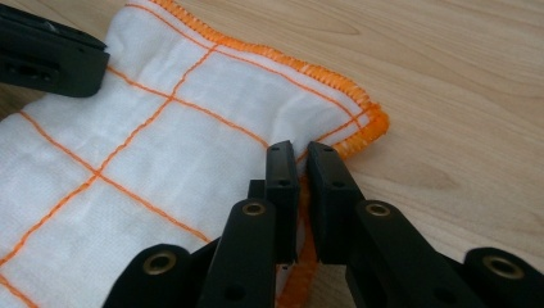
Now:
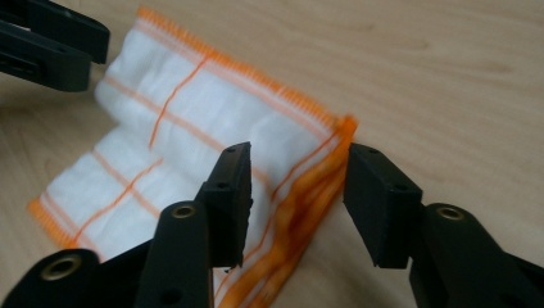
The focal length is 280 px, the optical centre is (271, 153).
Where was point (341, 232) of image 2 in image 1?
out of view
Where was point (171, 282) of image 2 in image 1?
on the gripper
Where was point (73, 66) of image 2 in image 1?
moved
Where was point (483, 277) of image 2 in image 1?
on the gripper
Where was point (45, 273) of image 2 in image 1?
on the gripper
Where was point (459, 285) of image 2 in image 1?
on the gripper
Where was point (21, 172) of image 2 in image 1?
out of view
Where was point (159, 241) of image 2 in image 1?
on the gripper
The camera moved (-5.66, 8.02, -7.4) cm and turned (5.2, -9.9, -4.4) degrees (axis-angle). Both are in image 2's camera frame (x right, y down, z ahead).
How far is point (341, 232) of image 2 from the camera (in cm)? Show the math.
Same point in image 1: out of view, so can't triangulate
Estimated depth: about 13.4 cm
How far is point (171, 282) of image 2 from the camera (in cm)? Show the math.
Same point in image 1: it moves with the camera, so can't triangulate
Estimated depth: about 4.8 cm
